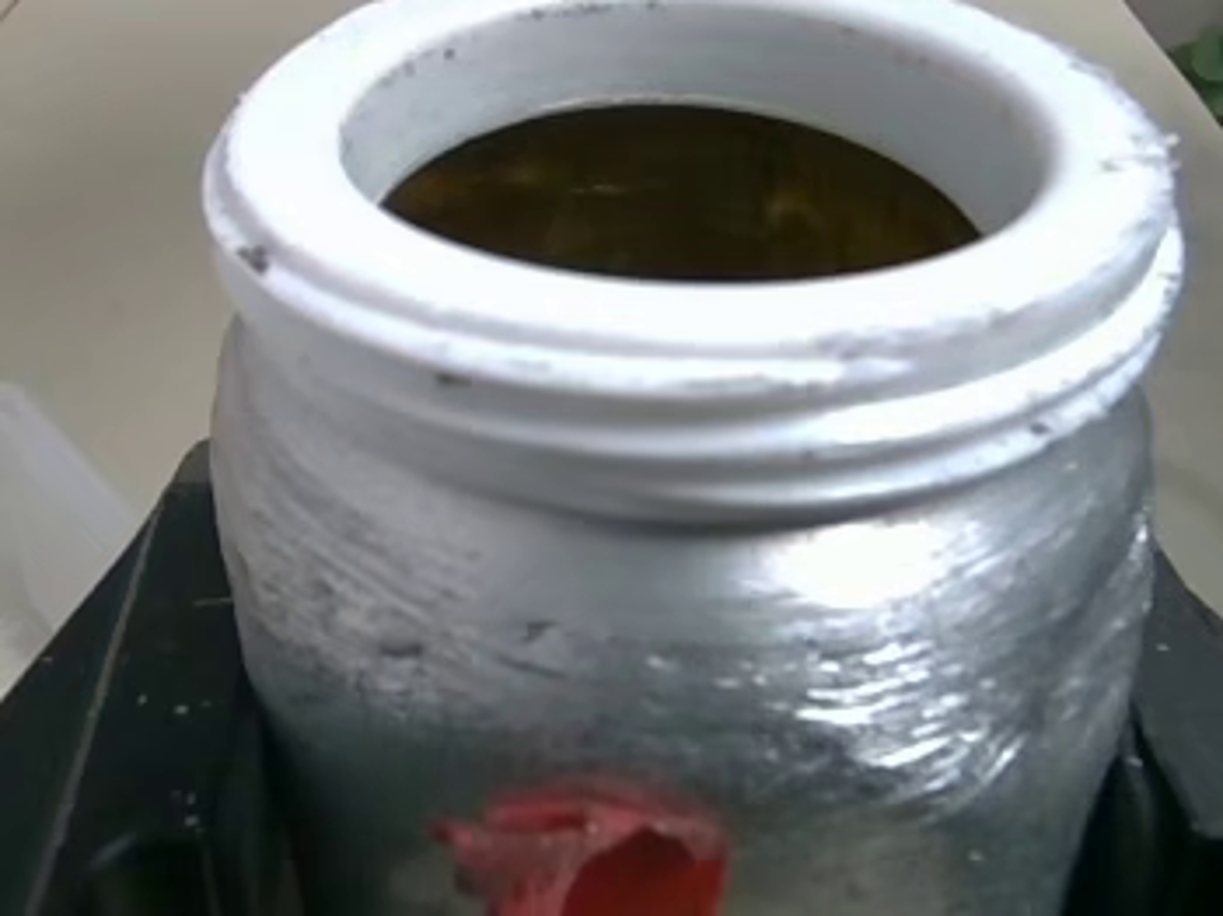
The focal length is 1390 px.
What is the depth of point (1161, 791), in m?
0.062
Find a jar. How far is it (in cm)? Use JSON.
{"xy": [707, 480], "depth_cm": 5.1}
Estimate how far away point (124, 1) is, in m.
0.450
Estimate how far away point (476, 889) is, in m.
0.060
